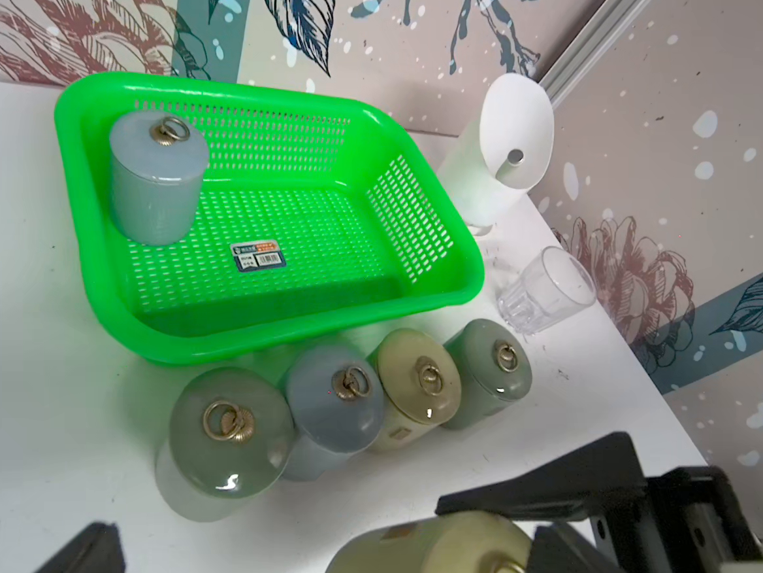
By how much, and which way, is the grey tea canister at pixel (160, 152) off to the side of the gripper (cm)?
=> Left: 13.8 centimetres
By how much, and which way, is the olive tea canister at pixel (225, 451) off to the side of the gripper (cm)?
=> Left: 6.1 centimetres
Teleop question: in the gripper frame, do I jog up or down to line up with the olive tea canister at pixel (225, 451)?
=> Down
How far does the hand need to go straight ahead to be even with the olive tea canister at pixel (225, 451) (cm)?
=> 13.1 centimetres
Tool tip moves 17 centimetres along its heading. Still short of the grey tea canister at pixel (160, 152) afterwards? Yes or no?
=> Yes
